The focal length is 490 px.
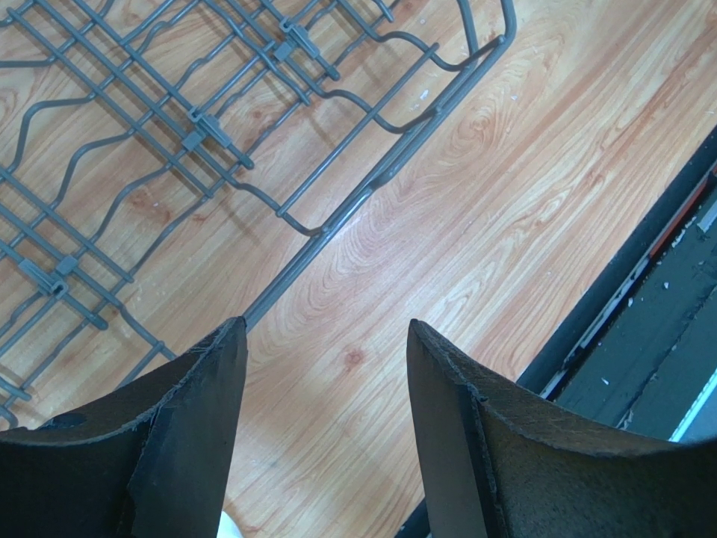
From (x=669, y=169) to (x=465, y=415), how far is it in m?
0.46

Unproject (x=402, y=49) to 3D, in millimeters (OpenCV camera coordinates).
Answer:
(31, -158, 354)

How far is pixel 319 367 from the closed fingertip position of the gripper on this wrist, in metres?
0.19

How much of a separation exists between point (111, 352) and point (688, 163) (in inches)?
19.91

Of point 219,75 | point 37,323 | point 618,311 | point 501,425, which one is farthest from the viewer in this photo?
point 618,311

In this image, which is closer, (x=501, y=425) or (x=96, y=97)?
(x=501, y=425)

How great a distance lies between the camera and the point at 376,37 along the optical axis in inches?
13.34

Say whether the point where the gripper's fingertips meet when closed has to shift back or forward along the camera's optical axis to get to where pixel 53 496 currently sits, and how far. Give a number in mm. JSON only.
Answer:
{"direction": "back", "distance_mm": 102}

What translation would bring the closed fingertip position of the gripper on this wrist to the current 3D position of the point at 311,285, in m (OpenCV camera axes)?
(-0.023, -0.009, 0.181)

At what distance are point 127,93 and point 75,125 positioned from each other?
37 millimetres

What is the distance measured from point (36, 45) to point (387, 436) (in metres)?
0.34

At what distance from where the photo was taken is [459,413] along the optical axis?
92mm

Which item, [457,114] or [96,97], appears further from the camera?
[457,114]

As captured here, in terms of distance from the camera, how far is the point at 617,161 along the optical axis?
0.43 meters

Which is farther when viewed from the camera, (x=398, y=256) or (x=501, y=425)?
(x=398, y=256)

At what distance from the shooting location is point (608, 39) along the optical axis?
1.390ft

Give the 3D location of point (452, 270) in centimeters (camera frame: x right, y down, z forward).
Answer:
(7.0, 0.1, 37.0)

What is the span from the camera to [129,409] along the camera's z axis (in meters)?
0.08

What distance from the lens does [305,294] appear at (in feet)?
1.08

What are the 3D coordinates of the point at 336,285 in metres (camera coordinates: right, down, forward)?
(-0.016, 0.012, 0.337)

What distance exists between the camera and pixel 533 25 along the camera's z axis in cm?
39.6

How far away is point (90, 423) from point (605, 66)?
1.553 ft

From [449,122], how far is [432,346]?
28.4 cm

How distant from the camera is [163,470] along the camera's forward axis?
0.07 m

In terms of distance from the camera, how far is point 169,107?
0.29m

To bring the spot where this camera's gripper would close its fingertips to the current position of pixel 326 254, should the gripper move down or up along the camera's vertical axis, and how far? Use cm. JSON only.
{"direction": "up", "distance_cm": 3.0}

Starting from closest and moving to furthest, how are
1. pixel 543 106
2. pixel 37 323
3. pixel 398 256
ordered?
pixel 37 323
pixel 398 256
pixel 543 106
